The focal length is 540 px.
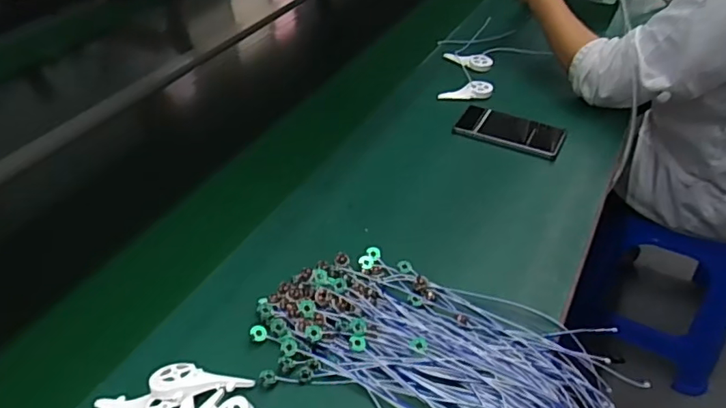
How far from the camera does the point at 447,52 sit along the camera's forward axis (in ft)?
3.356

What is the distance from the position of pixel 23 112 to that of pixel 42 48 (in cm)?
15.8

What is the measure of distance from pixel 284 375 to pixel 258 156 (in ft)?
1.231

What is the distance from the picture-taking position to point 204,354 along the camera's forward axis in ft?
1.855

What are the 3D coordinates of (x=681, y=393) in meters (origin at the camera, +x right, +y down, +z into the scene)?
(0.787, 0.468, 1.294)

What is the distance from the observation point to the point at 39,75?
1.317 meters

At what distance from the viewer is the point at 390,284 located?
0.618 m

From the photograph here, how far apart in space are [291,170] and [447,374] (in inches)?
15.22

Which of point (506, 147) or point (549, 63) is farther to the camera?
point (549, 63)

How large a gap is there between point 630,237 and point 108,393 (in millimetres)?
1022

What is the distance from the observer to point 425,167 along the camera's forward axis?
778 mm

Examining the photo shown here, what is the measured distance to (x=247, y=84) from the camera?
7.264 feet

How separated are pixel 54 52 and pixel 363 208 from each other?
1018 mm

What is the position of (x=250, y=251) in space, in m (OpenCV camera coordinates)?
(-0.136, 0.058, 0.667)

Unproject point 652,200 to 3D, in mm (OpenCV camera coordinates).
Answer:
(558, -7, 1007)

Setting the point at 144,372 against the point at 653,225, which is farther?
the point at 653,225

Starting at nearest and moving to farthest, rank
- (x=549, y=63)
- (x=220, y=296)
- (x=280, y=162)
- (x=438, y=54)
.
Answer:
(x=220, y=296), (x=280, y=162), (x=549, y=63), (x=438, y=54)

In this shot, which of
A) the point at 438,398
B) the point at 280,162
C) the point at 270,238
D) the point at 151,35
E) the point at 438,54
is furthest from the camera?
the point at 151,35

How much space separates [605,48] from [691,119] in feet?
0.785

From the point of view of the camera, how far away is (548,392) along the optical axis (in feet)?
1.698

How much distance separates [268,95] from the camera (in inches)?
84.70

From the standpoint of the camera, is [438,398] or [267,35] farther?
[267,35]

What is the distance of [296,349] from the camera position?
0.558m
